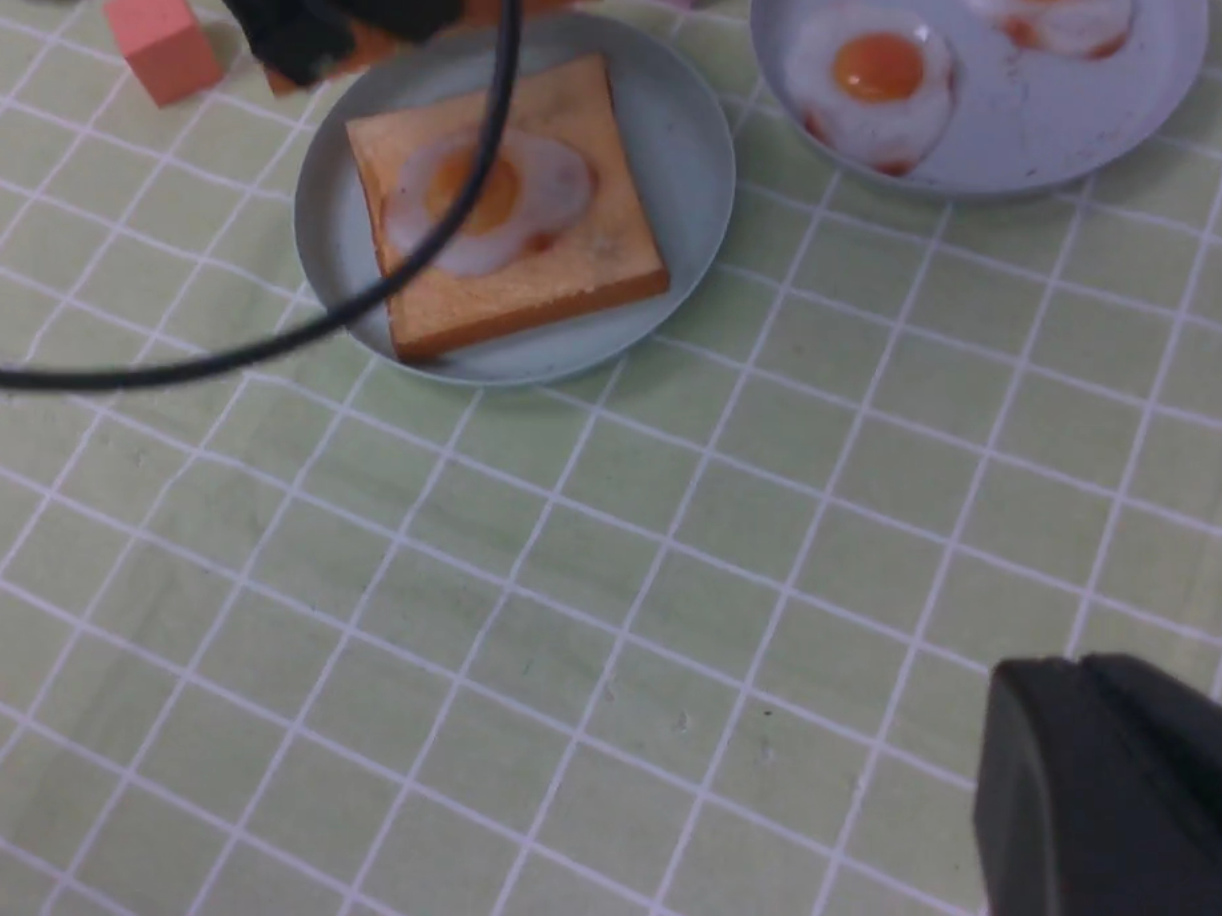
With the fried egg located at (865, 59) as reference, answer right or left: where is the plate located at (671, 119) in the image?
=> left
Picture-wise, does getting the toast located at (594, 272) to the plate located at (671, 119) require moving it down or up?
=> up
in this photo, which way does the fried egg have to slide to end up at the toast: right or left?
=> left
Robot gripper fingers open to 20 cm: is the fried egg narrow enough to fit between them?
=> Yes
